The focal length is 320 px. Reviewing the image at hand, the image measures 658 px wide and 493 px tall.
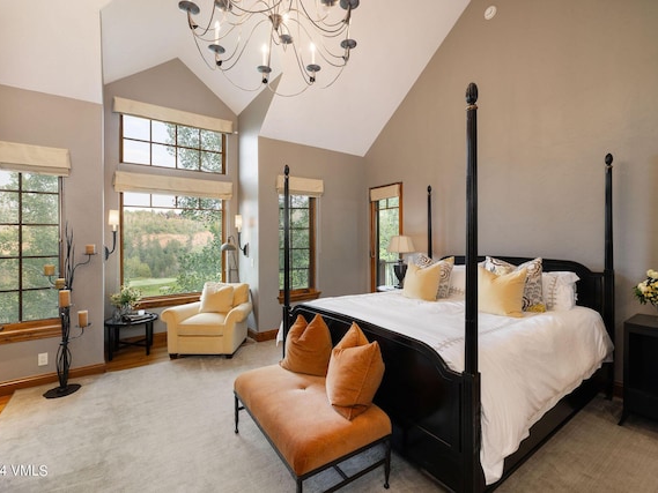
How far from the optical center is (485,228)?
369 cm

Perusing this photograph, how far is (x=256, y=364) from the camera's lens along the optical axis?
11.9 feet

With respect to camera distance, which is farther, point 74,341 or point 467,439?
point 74,341

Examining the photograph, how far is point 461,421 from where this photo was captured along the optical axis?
1559 millimetres

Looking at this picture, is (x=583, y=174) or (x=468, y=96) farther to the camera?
(x=583, y=174)

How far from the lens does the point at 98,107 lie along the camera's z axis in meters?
3.37

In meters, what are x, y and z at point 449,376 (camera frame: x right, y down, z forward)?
(0.62, 0.67, 1.61)

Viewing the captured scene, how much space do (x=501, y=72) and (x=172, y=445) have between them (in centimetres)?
471

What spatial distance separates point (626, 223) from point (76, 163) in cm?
526

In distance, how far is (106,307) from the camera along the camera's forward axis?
4120 millimetres

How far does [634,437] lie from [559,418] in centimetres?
57

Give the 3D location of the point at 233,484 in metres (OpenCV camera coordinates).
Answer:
(-0.56, 1.39, 1.85)

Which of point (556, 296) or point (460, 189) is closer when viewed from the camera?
point (556, 296)

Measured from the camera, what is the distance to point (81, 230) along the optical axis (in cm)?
333

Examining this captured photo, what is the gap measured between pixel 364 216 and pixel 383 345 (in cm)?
353

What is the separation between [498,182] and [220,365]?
12.4 feet

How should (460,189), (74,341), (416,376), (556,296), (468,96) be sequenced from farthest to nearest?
(460,189) > (74,341) > (556,296) > (416,376) > (468,96)

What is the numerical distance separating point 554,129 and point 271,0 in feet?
10.2

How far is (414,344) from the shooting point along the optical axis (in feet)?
6.05

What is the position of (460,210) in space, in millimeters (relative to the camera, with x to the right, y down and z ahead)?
(1666, -452, 3958)

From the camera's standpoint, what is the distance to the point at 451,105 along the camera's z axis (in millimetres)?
4052

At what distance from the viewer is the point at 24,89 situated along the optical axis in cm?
304

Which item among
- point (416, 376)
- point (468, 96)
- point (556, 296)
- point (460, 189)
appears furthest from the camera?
point (460, 189)
